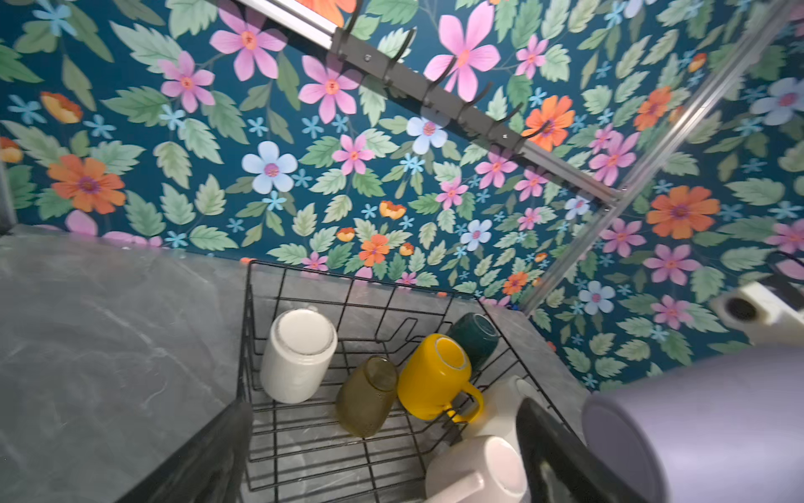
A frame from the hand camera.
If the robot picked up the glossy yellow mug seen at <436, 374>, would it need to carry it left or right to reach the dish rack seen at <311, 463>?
Left

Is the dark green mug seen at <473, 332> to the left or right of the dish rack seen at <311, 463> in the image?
Right

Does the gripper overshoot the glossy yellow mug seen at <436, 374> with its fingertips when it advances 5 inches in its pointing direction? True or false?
False

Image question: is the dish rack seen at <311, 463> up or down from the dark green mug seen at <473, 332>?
Down

